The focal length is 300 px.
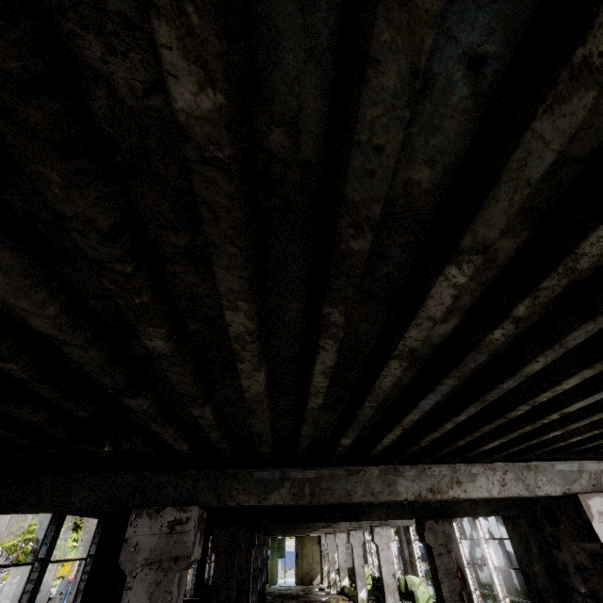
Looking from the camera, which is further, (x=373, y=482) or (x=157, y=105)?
(x=373, y=482)

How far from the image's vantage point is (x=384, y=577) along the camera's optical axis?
41.2 ft

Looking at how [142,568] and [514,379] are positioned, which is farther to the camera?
[142,568]

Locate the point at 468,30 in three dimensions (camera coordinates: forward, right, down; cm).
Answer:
(86, 47, -77)

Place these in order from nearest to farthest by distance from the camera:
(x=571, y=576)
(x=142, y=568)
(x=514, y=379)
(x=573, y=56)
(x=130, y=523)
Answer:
(x=573, y=56) → (x=514, y=379) → (x=142, y=568) → (x=130, y=523) → (x=571, y=576)

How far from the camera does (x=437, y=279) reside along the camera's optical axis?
1436 mm

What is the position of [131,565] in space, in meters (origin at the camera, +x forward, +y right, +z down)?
(3.50, -1.97, 3.07)

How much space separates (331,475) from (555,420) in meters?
2.89

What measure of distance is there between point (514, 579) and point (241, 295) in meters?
33.9

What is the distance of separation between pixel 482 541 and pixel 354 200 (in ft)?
50.3

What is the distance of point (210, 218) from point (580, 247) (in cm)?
156

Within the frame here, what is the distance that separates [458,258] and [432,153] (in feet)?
1.52

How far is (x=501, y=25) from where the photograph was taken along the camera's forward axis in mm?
850

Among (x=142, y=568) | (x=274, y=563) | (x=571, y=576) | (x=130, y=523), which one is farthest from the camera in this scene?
(x=274, y=563)

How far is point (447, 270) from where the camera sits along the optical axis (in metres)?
1.39

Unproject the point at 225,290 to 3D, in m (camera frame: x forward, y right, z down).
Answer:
(1.45, -0.37, -0.05)

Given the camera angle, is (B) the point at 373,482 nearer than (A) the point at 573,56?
No

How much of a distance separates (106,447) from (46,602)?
105ft

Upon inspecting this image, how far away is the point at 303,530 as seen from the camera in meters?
18.2

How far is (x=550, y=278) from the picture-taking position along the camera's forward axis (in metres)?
1.46

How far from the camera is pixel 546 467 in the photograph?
438 cm

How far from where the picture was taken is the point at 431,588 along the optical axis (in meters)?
26.4

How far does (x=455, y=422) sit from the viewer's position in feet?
10.8
